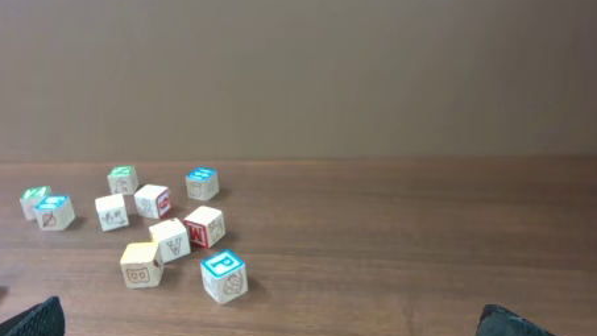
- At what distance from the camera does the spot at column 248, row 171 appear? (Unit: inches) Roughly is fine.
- 24 in
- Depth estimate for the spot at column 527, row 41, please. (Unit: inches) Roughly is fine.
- 22 in
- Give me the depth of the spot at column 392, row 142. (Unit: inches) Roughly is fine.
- 25 in
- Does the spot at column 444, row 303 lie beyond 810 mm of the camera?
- No
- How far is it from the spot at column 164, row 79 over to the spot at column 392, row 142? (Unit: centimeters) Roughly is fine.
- 34 cm
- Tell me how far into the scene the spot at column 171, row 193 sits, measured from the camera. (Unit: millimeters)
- 558 mm
